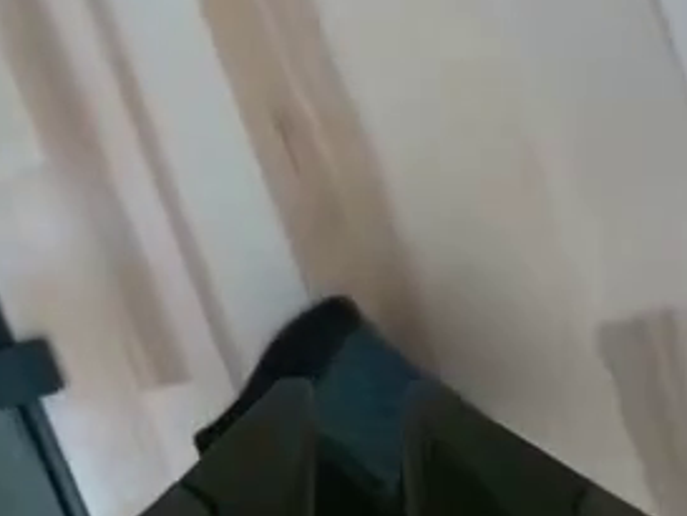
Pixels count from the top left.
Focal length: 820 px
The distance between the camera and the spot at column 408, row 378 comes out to 272 mm.
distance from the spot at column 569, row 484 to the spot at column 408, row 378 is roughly 197 mm
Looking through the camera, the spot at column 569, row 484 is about 76 mm away.
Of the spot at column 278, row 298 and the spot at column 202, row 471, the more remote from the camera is the spot at column 278, row 298.
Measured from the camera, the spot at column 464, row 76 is 256 mm away.
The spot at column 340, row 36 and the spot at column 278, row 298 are 95 mm apart.
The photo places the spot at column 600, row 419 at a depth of 265 mm.
